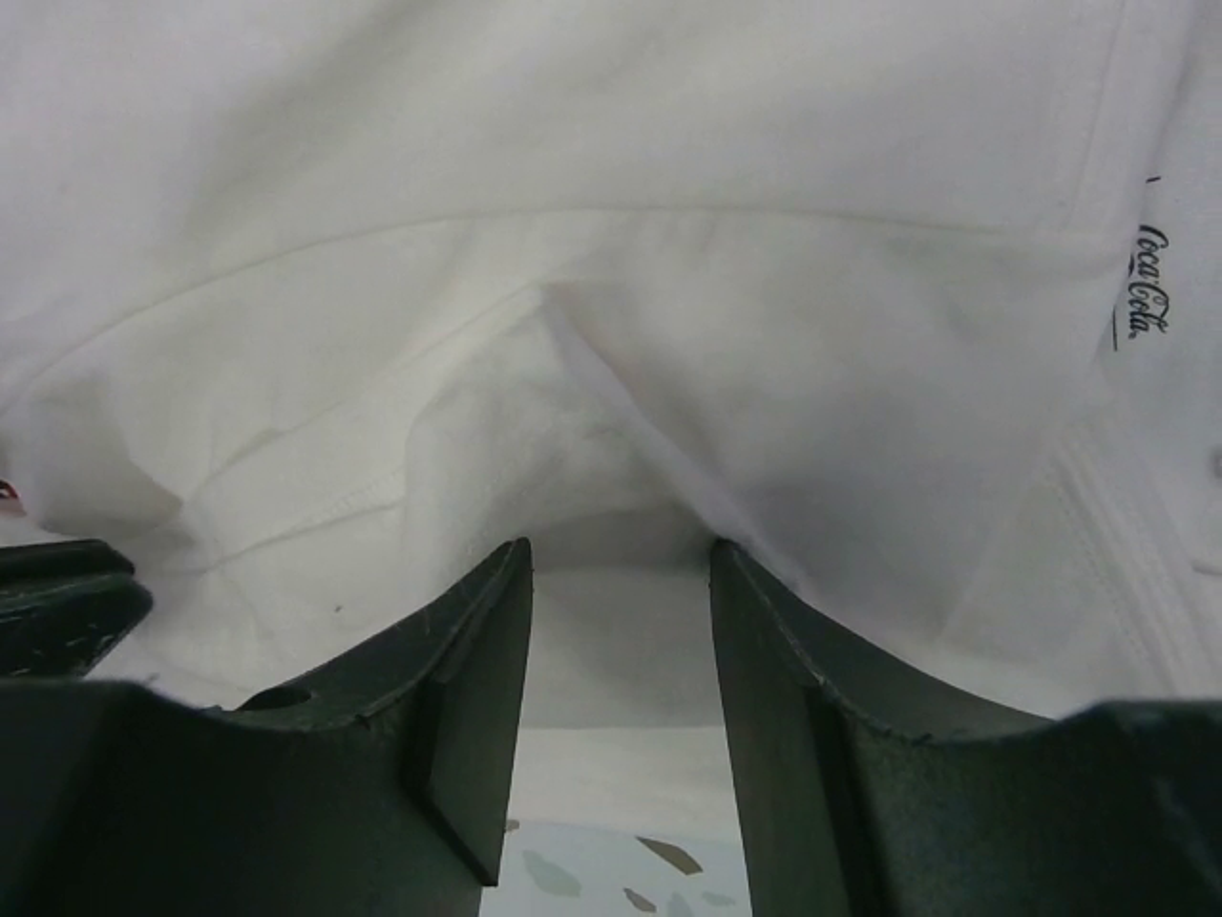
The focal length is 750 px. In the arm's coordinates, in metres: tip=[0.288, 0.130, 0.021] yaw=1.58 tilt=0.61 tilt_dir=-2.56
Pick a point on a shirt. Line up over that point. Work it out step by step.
Shirt: pixel (575, 402)
Where the gripper would land: (629, 547)
Gap right in the image ≈ -0.010 m
Gap up in the image ≈ 0.031 m
Image right, in the arm's axes = (cos(yaw), sin(yaw)) = (cos(1.58), sin(1.58)) = (-0.009, 1.000)
Image up, in the arm's axes = (-sin(yaw), cos(yaw)) = (-1.000, -0.009)
Move = gap right × image right + gap up × image up = -0.010 × (-0.009, 1.000) + 0.031 × (-1.000, -0.009) = (-0.031, -0.010) m
Target = tip + move = (0.288, 0.130) + (-0.031, -0.010) = (0.257, 0.120) m
Distance to move = √((-0.031)² + (-0.010)²) = 0.033 m
Lined up to begin with (within 0.02 m)? 0.033 ≥ 0.02, so no
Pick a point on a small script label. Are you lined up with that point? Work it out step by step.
Small script label: pixel (1146, 287)
Where the gripper would land: (629, 547)
Gap right in the image ≈ 0.082 m
Gap up in the image ≈ 0.055 m
Image right, in the arm's axes = (cos(yaw), sin(yaw)) = (cos(1.58), sin(1.58)) = (-0.009, 1.000)
Image up, in the arm's axes = (-sin(yaw), cos(yaw)) = (-1.000, -0.009)
Move = gap right × image right + gap up × image up = 0.082 × (-0.009, 1.000) + 0.055 × (-1.000, -0.009) = (-0.056, 0.082) m
Target = tip + move = (0.288, 0.130) + (-0.056, 0.082) = (0.232, 0.212) m
Distance to move = √((-0.056)² + 0.082²) = 0.099 m
Lined up (within 0.02 m)? 0.099 ≥ 0.02, so no
